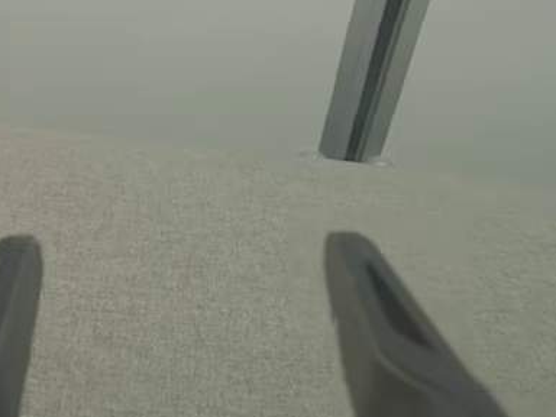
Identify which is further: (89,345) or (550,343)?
(550,343)

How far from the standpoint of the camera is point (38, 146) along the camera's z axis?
0.402 m

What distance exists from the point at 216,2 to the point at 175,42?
0.056 meters

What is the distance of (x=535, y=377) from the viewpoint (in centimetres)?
29.1

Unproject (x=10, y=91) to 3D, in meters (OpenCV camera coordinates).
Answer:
(-0.272, -0.119, 0.705)

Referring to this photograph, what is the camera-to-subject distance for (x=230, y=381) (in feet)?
0.842

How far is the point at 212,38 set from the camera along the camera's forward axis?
0.694m

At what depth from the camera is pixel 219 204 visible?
371 mm

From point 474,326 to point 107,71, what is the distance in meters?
0.501

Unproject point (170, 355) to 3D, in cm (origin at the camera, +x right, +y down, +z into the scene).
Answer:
(-4.0, 5.5, 26.2)

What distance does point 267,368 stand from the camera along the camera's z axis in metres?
0.267

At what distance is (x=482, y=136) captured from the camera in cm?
77.6

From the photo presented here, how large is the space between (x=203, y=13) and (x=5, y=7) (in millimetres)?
192

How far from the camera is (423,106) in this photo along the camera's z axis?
756 mm

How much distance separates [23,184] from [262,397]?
0.180 metres

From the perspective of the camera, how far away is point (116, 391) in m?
0.243

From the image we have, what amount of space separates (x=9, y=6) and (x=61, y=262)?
0.455 m

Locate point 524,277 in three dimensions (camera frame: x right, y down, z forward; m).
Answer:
(0.119, 0.034, 0.361)

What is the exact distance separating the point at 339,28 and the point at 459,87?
0.467 ft
